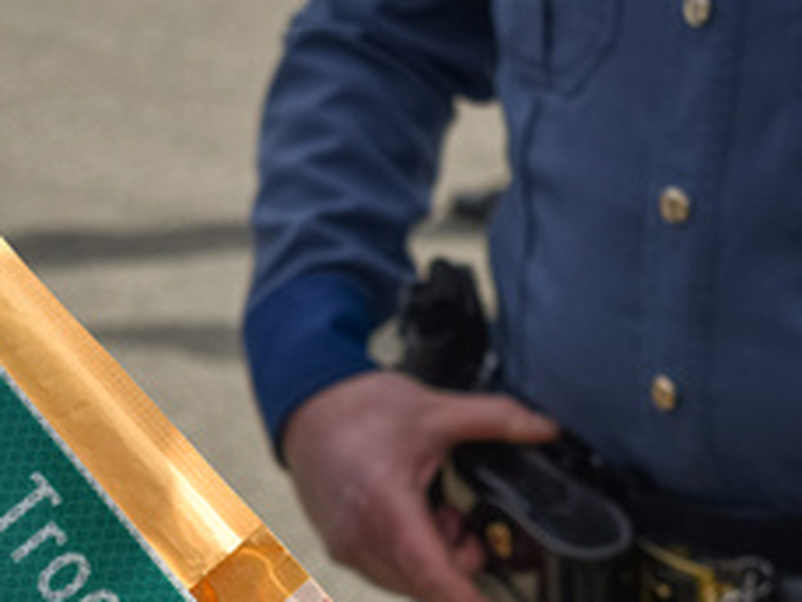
Which is closest to the camera between the surface at (401, 523) and the surface at (183, 600)? Reply in plain English. Answer: Closer: the surface at (183, 600)
Is distance camera to the shirt cuff at pixel (306, 341) smaller than 3 feet? Answer yes or no. Answer: No.
What is the depth value of the surface at (695, 159)? Reply in plain English. Answer: Estimated at 4.4 feet.
What depth would a depth sensor at the camera report for the surface at (604, 439)? Reply in plain English. Answer: That's 4.6 feet.
